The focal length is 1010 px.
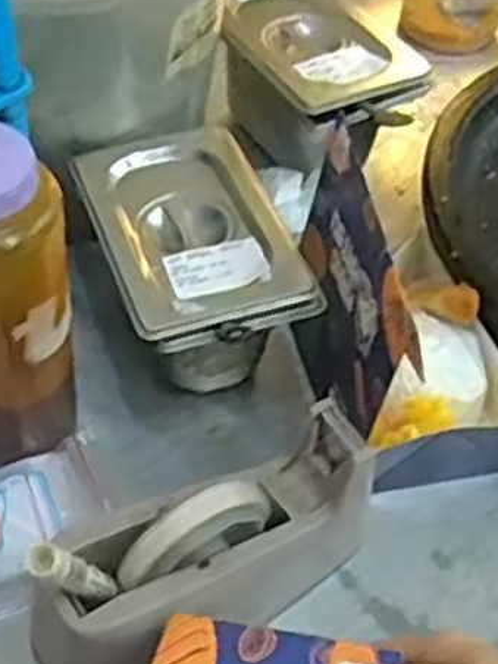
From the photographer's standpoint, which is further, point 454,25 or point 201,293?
point 454,25

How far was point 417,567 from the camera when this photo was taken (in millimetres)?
605

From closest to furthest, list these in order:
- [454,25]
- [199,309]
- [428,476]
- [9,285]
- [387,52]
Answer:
[9,285]
[199,309]
[428,476]
[387,52]
[454,25]

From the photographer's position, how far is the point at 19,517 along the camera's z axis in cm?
58.2

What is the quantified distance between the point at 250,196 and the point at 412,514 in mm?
226

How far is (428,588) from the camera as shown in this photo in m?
0.597

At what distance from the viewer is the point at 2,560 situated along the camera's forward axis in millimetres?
563

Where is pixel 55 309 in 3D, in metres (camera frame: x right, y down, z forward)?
(-0.106, -0.012, 0.545)

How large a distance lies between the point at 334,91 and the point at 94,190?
18.7cm

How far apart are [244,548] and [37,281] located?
7.00 inches

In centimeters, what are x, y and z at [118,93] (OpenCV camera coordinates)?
(-8.8, -16.0, 68.5)

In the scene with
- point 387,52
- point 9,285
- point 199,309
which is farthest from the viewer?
point 387,52

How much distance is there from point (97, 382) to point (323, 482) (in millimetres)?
188

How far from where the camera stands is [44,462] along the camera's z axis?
2.003 feet

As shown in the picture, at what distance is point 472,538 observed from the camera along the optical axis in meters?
0.621

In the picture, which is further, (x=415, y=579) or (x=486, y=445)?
(x=486, y=445)

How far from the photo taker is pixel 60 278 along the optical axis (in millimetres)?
541

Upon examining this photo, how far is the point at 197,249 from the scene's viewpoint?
62.7 centimetres

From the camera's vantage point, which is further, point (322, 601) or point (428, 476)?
point (428, 476)

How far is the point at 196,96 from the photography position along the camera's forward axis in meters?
0.745

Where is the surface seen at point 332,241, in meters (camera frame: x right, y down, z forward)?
(0.051, -0.055, 0.636)

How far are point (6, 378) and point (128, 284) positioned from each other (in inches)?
3.75

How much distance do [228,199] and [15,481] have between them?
0.223 m
